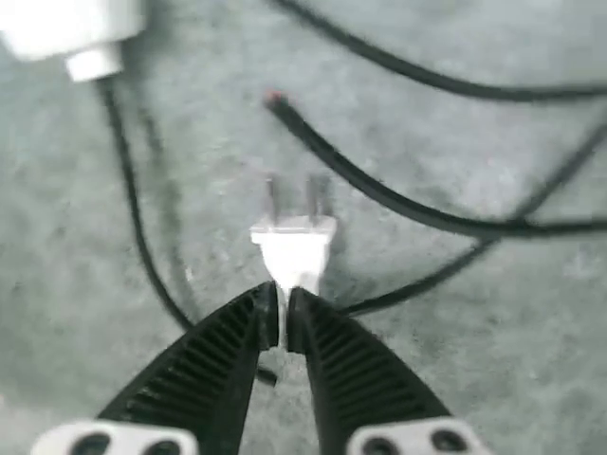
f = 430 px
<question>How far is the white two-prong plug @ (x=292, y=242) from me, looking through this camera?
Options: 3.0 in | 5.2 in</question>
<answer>5.2 in</answer>
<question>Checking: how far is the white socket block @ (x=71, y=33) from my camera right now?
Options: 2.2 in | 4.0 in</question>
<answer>4.0 in</answer>
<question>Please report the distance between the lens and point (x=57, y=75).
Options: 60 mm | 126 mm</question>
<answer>126 mm</answer>
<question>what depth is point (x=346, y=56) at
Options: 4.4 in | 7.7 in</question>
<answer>4.4 in</answer>
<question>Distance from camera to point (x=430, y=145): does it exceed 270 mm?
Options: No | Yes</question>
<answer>No</answer>
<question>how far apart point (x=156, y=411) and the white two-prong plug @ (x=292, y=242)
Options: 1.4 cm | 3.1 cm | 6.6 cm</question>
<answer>6.6 cm</answer>
